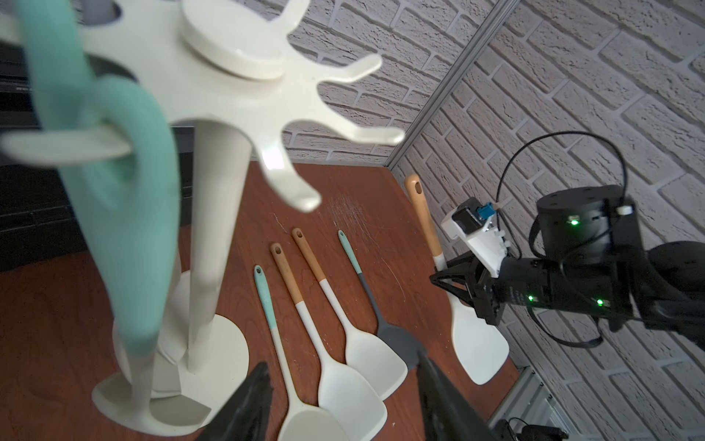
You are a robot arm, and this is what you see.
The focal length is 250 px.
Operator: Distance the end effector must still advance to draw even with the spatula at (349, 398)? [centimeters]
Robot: 17.7 centimeters
